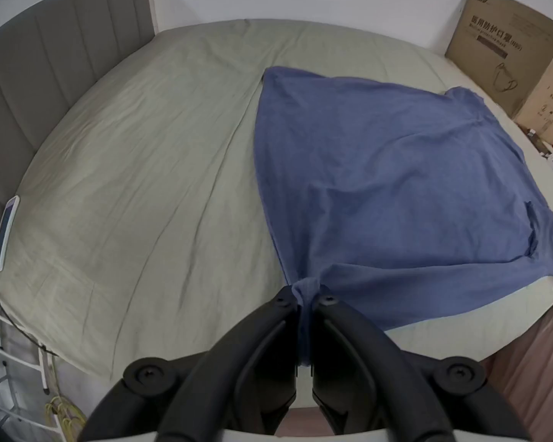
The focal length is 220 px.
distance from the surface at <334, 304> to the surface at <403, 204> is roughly 189 millimetres
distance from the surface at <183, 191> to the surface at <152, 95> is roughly 286 millimetres
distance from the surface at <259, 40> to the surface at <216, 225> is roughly 609 millimetres
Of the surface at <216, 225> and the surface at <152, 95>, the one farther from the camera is the surface at <152, 95>.
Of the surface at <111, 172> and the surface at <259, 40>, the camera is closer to the surface at <111, 172>.
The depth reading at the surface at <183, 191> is 241 millimetres.
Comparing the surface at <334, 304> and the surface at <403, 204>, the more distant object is the surface at <403, 204>.
